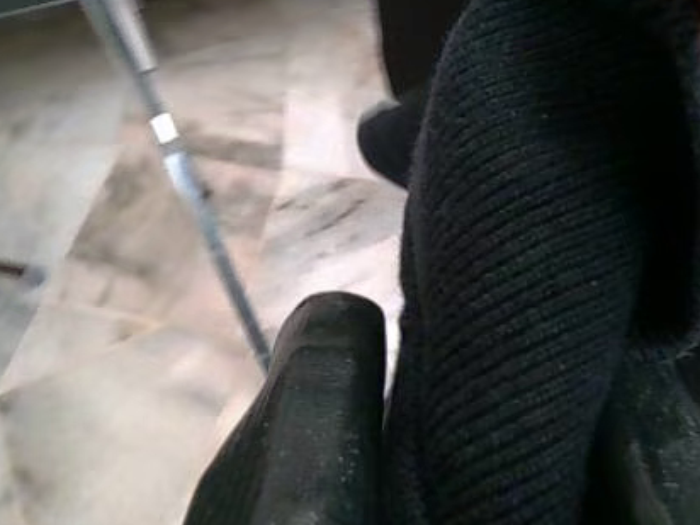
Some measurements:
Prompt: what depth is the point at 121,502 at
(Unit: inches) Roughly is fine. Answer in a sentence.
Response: From the lens, the point at 121,502 is about 32 in away.

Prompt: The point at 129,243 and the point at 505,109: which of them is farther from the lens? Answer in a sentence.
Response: When the point at 129,243 and the point at 505,109 are compared by camera distance, the farther is the point at 129,243.

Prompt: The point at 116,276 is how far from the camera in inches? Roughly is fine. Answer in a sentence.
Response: Relative to the camera, the point at 116,276 sits at a depth of 41 in.

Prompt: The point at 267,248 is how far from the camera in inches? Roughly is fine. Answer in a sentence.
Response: From where the picture was taken, the point at 267,248 is about 41 in away.

